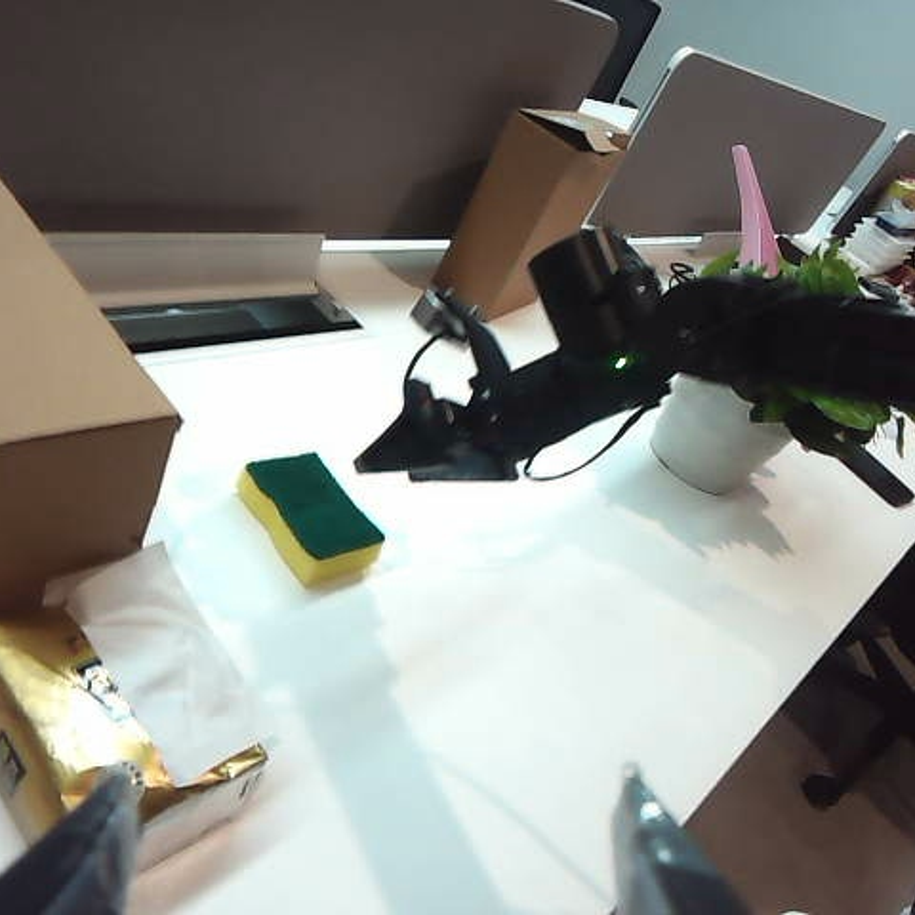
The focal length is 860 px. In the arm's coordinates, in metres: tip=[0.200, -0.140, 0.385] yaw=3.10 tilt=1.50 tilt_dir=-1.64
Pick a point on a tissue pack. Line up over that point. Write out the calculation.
Tissue pack: pixel (46, 713)
Where the gripper would land: below the picture
Gap right in the picture ≈ -0.089 m
Gap up in the picture ≈ 0.218 m
Picture right, in the arm's axes = (cos(yaw), sin(yaw)) = (cos(3.10), sin(3.10)) = (-0.999, 0.042)
Picture up, in the arm's axes = (-sin(yaw), cos(yaw)) = (-0.042, -0.999)
Move = gap right × picture right + gap up × picture up = -0.089 × (-0.999, 0.042) + 0.218 × (-0.042, -0.999) = (0.080, -0.222) m
Target = tip + move = (0.200, -0.140) + (0.080, -0.222) = (0.280, -0.362) m
Distance to move = √(0.080² + (-0.222)²) = 0.236 m
Lined up already (within 0.02 m)? 0.236 ≥ 0.02, so no
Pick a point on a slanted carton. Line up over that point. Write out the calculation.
Slanted carton: pixel (4, 429)
Where the gripper would land: below the picture
Gap right in the picture ≈ -0.138 m
Gap up in the picture ≈ 0.264 m
Picture right, in the arm's axes = (cos(yaw), sin(yaw)) = (cos(3.10), sin(3.10)) = (-0.999, 0.042)
Picture up, in the arm's axes = (-sin(yaw), cos(yaw)) = (-0.042, -0.999)
Move = gap right × picture right + gap up × picture up = -0.138 × (-0.999, 0.042) + 0.264 × (-0.042, -0.999) = (0.127, -0.270) m
Target = tip + move = (0.200, -0.140) + (0.127, -0.270) = (0.327, -0.410) m
Distance to move = √(0.127² + (-0.270)²) = 0.298 m
Lined up already (within 0.02 m)? 0.298 ≥ 0.02, so no
